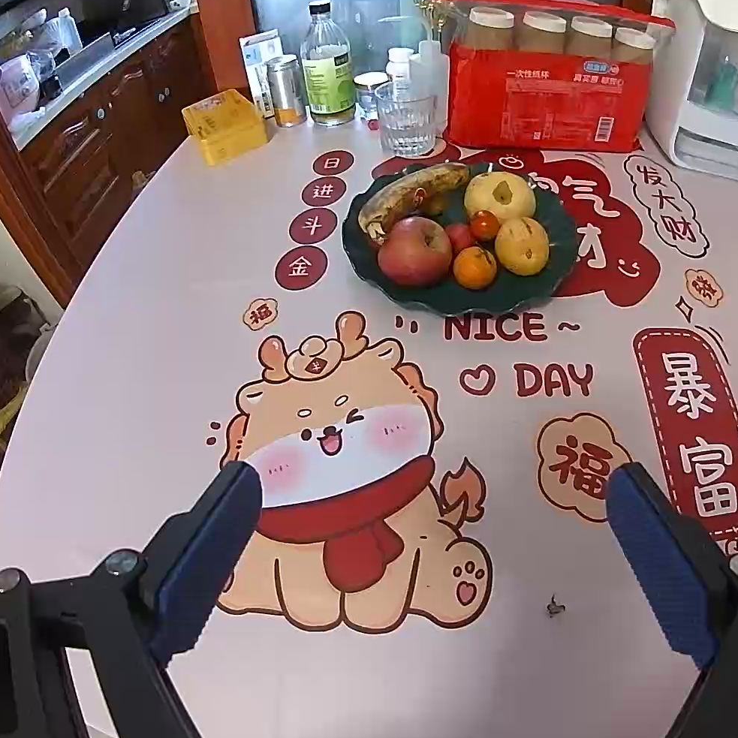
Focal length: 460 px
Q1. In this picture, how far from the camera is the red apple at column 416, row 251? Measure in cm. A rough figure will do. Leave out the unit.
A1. 39

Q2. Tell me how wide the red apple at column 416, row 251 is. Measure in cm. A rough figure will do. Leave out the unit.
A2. 6

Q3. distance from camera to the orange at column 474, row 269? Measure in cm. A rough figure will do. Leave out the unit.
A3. 41

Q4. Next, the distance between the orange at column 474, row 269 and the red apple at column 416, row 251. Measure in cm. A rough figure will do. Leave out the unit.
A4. 6

